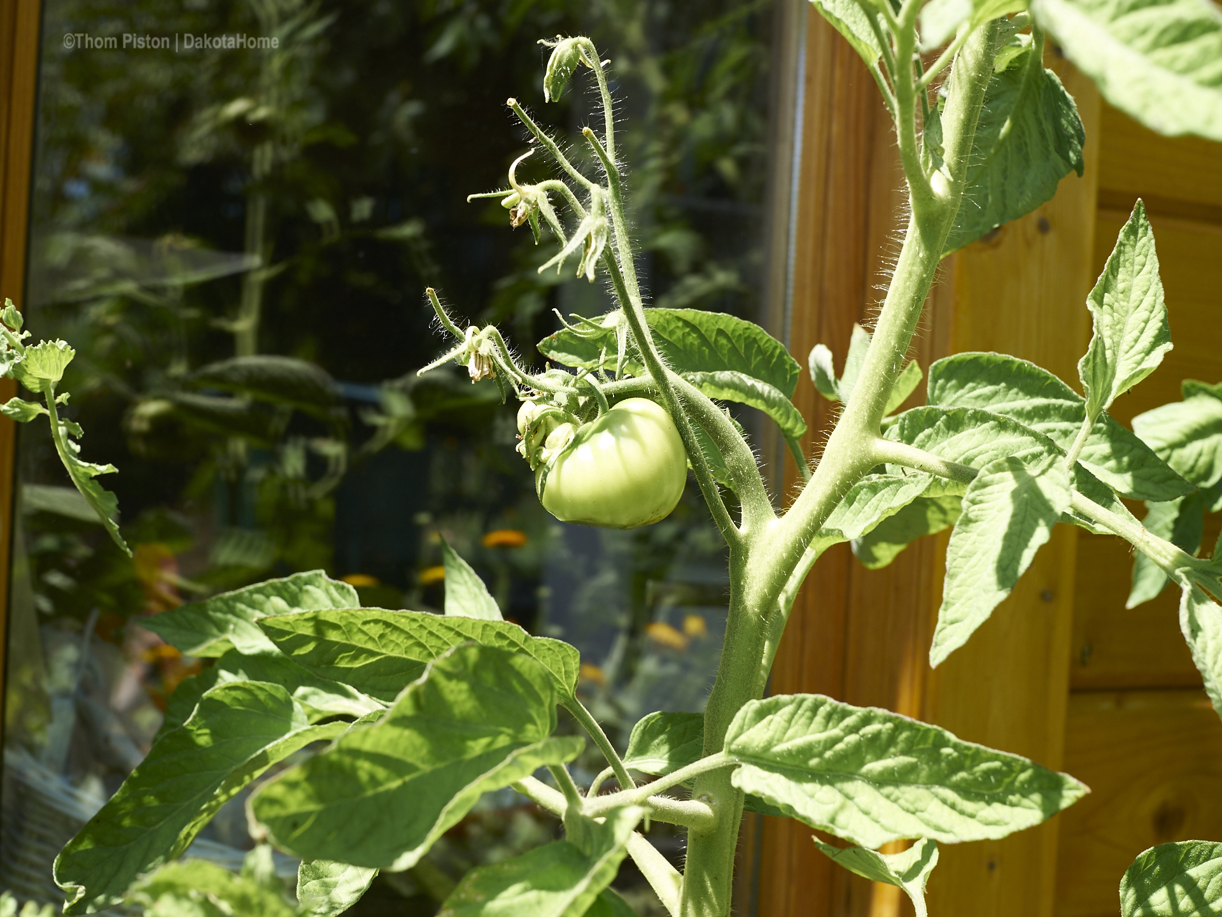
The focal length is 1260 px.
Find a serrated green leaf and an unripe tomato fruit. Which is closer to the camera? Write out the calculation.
Serrated green leaf: at (885, 773), depth ≈ 29.3 cm
Unripe tomato fruit: at (620, 470), depth ≈ 33.3 cm
Comparison: 29.3 < 33.3
Answer: serrated green leaf
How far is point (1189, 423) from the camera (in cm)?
46.0
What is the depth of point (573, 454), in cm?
34.2
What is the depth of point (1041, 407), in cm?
37.9
